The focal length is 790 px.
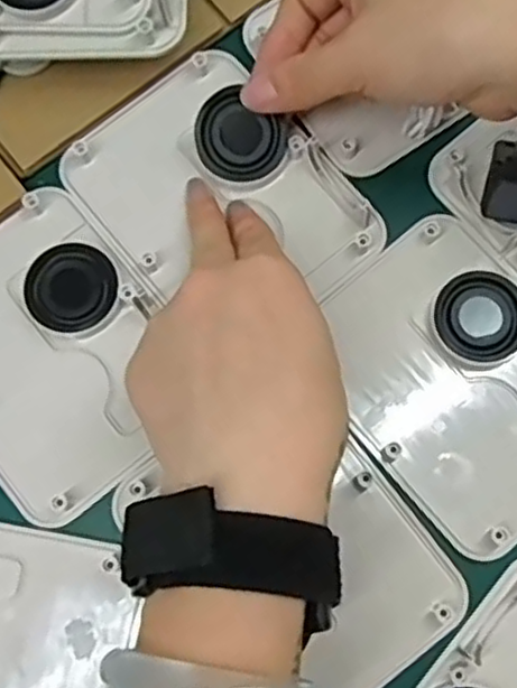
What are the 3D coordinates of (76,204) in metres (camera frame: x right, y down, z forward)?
(-0.079, -0.061, 0.353)

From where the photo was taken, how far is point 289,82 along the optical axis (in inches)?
12.66

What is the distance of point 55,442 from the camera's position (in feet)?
1.073

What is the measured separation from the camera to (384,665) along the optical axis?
0.300m

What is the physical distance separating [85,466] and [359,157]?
0.585 ft

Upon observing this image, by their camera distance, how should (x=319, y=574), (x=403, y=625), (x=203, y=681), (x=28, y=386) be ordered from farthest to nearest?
(x=28, y=386)
(x=403, y=625)
(x=319, y=574)
(x=203, y=681)

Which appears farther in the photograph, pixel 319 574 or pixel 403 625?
pixel 403 625

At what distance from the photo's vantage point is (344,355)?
0.331 metres

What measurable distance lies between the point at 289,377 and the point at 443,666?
0.465ft

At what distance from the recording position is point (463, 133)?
1.123 feet

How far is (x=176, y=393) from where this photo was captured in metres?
0.246

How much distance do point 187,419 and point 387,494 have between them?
0.112 meters

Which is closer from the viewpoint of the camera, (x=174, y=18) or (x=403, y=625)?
(x=403, y=625)

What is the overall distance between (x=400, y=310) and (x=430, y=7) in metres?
0.119

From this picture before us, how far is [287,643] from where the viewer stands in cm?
21.4

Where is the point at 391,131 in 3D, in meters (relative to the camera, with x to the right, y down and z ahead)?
(0.060, -0.094, 0.351)

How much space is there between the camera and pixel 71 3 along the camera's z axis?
339mm

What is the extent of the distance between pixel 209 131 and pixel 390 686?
24.0cm

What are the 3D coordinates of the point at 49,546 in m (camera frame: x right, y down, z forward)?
(-0.084, 0.082, 0.319)

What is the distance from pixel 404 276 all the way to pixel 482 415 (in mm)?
68

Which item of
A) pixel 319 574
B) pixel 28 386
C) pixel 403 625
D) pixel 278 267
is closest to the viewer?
pixel 319 574

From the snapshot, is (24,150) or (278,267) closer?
(278,267)

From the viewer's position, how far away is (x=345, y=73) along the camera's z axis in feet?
0.996
